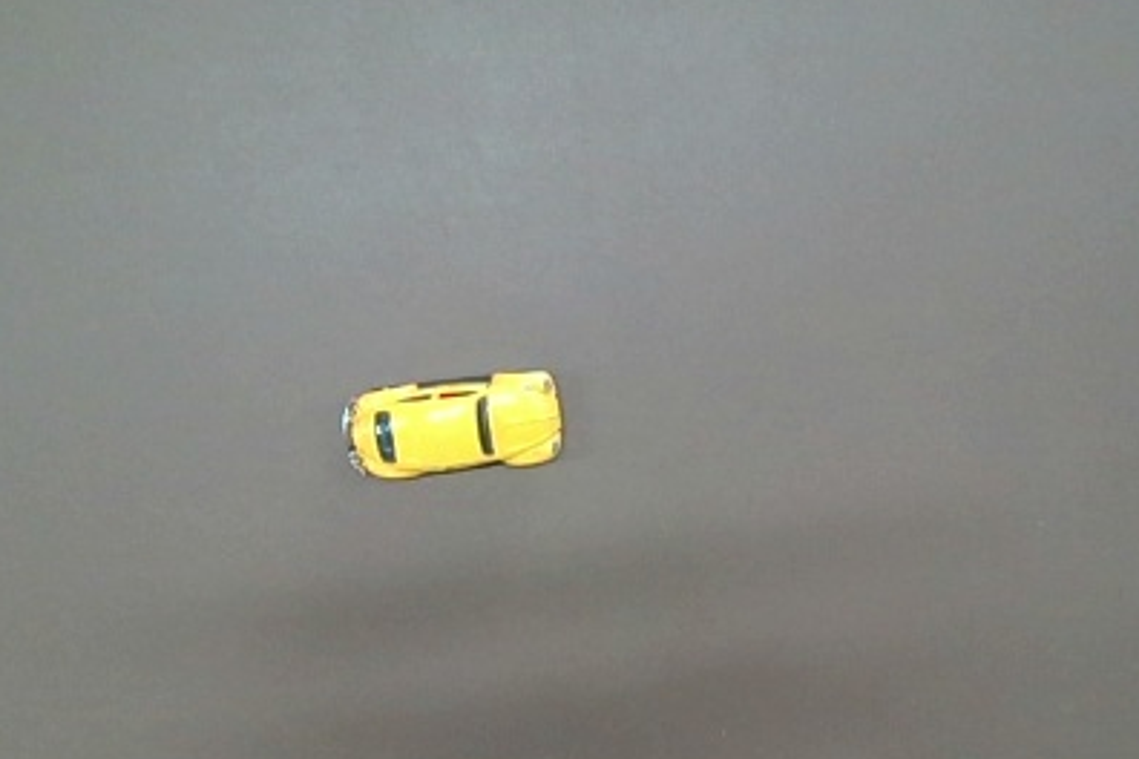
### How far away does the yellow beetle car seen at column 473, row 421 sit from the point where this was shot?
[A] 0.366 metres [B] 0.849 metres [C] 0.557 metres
C

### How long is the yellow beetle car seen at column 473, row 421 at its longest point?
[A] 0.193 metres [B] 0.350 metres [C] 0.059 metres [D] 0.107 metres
D

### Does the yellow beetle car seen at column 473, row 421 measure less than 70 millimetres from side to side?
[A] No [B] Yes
B

